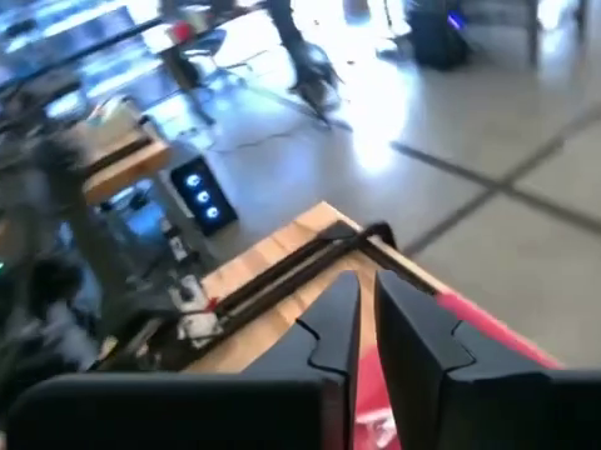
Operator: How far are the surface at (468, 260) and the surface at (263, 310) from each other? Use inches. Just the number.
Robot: 49.3
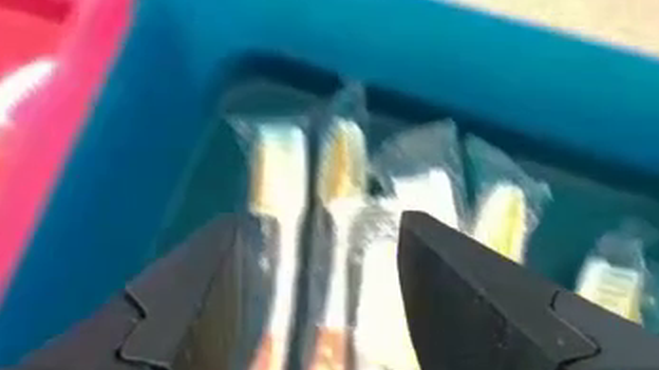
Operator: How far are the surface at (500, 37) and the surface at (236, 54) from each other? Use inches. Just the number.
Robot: 3.2
